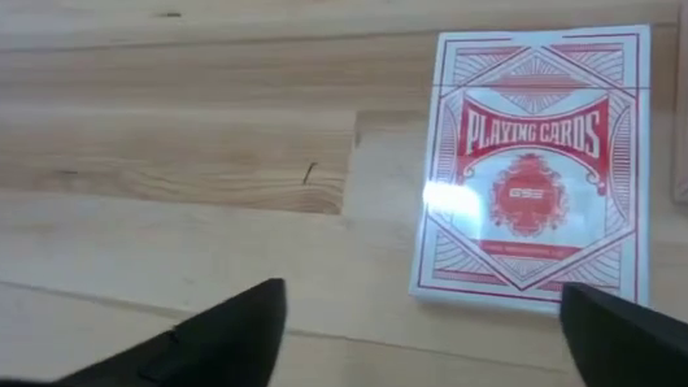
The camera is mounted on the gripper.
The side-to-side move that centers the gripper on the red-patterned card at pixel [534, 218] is 0.033 metres to the right.
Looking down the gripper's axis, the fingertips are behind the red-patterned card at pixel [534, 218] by 0.023 metres.
